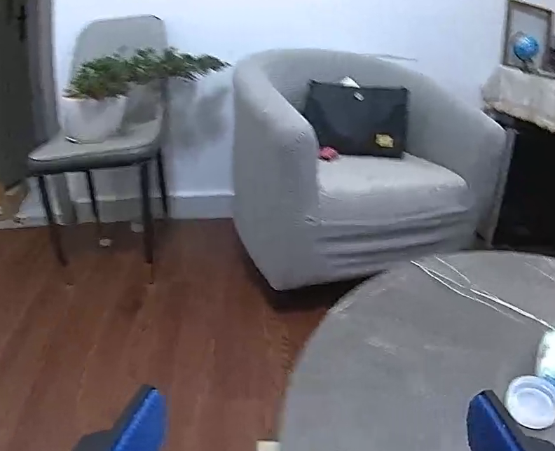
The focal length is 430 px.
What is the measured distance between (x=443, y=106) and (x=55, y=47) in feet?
4.664

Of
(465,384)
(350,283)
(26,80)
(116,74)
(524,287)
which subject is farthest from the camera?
(26,80)

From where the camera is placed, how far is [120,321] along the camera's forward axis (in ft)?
3.723

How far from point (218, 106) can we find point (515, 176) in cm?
114.7

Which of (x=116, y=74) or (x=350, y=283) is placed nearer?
(x=116, y=74)

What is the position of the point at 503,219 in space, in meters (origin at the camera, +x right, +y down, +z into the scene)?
(0.879, -0.041, 1.525)

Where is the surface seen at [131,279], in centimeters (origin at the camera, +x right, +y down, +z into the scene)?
(-47.2, 16.5, 132.5)

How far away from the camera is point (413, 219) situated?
1107mm

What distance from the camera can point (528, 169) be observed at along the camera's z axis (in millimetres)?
1435

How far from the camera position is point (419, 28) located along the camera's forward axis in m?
1.471

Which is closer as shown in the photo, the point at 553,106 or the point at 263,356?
the point at 263,356

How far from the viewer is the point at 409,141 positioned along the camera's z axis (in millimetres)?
1359

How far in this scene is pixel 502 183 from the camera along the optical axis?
1.462m

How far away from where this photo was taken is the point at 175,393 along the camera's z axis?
0.898 m

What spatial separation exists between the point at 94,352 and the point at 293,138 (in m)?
0.727

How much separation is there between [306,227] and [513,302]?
0.693 meters

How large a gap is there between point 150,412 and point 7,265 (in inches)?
65.37

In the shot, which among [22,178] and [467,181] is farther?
[22,178]

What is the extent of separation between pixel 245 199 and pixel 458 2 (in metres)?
1.152

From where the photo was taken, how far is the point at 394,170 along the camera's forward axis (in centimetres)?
118.6

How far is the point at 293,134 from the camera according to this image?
89.8 centimetres

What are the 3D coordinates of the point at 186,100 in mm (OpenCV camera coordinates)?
(-348, -476, 1563)

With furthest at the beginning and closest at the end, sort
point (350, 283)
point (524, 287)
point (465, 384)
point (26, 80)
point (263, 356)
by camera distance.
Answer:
1. point (26, 80)
2. point (350, 283)
3. point (263, 356)
4. point (524, 287)
5. point (465, 384)
